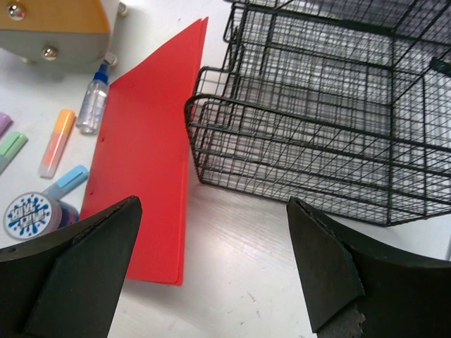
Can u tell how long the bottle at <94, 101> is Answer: 13.5 cm
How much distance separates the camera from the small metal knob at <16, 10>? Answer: 37.2 cm
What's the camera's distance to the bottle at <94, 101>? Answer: 48.3 cm
